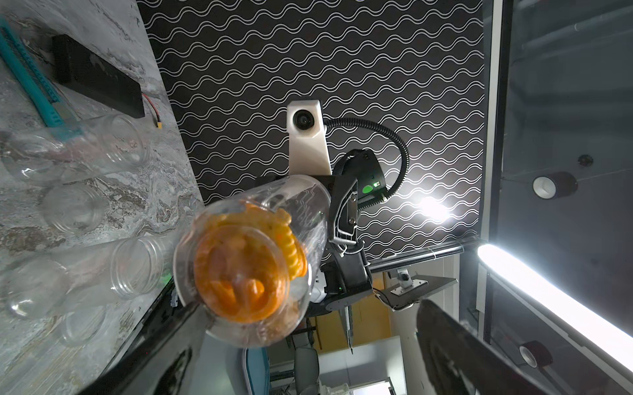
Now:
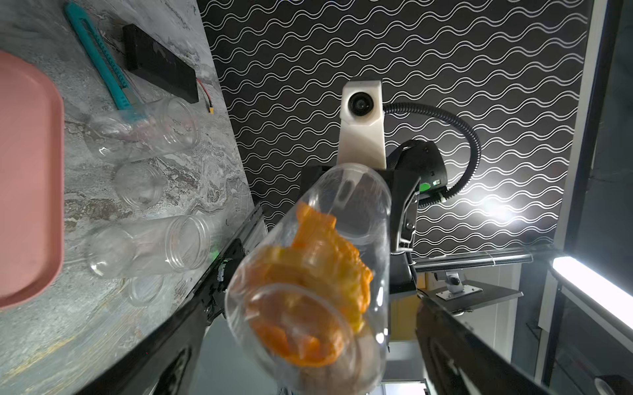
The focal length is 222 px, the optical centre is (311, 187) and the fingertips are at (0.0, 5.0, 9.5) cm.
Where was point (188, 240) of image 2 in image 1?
[137, 264]
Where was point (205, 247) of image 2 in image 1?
[157, 271]
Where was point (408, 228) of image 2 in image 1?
[351, 223]
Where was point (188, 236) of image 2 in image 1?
[137, 259]
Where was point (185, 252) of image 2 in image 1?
[134, 276]
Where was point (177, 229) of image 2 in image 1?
[124, 253]
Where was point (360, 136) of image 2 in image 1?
[307, 147]
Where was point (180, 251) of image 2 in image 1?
[128, 276]
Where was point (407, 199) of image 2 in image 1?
[344, 197]
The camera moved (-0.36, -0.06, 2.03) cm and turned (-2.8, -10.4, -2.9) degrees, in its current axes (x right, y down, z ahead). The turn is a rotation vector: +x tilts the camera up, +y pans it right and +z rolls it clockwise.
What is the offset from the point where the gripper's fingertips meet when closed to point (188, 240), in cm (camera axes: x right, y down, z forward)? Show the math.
Match in image 1: (137, 264)
Lens distortion: small
Corrected for the turn = (137, 264) rotated by (2.8, 10.4, 2.9) degrees = (193, 237)
Parallax in x = 193 − 188 = 5 px, too small to triangulate
Depth ≈ 27.3 cm
Right of the camera ≈ -15.1 cm
Down from the camera ≈ 6.2 cm
From the fingertips = (right, down, depth) − fingertips = (-15.1, 6.2, 27.3) − (0.0, 5.0, 9.5) = (-15.1, 1.2, 17.8) cm
Would the fingertips close on that exact spot? no
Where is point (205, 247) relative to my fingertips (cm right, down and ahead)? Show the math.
Match in image 1: (157, 271)
Lens distortion: small
Corrected for the turn = (157, 271) rotated by (2.8, 10.4, 2.9) degrees = (209, 245)
Parallax in x = 209 − 205 = 4 px, too small to triangulate
Depth ≈ 29.9 cm
Right of the camera ≈ -14.3 cm
Down from the camera ≈ 7.7 cm
From the fingertips = (right, down, depth) − fingertips = (-14.3, 7.7, 29.9) − (0.0, 5.0, 9.5) = (-14.3, 2.7, 20.4) cm
Would the fingertips close on that exact spot? no
